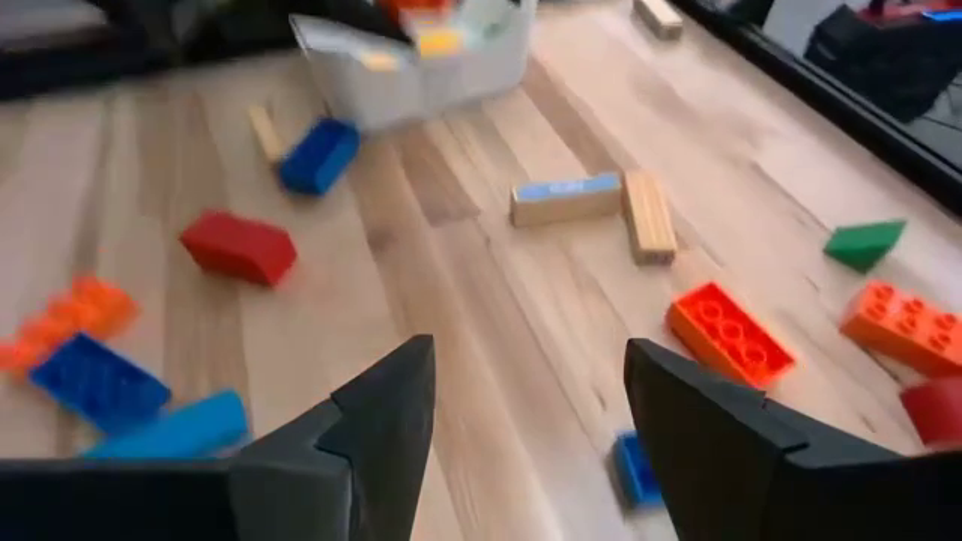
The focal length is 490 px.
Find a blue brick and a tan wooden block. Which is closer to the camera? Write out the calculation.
Blue brick: pixel (114, 395), depth ≈ 24.8 cm
Tan wooden block: pixel (647, 208), depth ≈ 33.4 cm
Depths: 24.8 < 33.4
Closer: blue brick
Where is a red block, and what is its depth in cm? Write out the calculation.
Pixel: (242, 248)
Edges: (184, 233), (293, 261)
Apparent size = √((293 − 184)² + (261 − 233)²) = 113 px
True size ≈ 6.7 cm
Depth = focal length × true size / apparent size = 490 × 6.7 / 113 = 29.1 cm
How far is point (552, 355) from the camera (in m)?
0.284
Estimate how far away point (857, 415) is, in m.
0.261
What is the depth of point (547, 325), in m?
0.297
